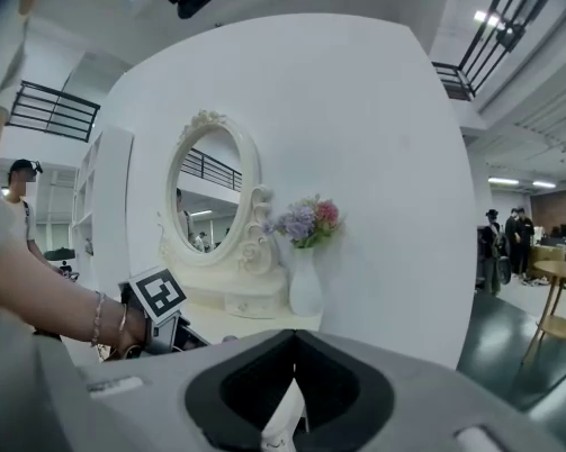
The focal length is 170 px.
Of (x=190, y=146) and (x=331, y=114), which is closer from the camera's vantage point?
(x=331, y=114)

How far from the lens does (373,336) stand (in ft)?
1.537

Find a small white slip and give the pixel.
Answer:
[280, 437]

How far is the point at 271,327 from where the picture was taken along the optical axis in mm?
407

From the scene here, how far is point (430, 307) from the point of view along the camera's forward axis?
40.8cm

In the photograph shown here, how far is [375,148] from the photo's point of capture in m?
0.503

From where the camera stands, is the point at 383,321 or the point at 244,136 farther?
the point at 244,136

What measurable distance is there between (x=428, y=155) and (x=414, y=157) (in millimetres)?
53

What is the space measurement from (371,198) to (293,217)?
274 millimetres

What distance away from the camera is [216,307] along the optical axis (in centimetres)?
54.8

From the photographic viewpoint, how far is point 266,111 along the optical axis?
2.118ft

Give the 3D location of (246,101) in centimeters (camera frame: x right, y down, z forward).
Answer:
(-16.7, -56.3, 68.3)

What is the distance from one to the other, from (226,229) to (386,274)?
633mm

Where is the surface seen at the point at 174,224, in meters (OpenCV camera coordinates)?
(-0.545, -0.018, 0.788)

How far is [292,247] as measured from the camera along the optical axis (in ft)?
1.928

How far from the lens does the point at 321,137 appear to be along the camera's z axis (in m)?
0.566

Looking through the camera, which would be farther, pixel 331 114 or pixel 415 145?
pixel 331 114

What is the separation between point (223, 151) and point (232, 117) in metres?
0.160
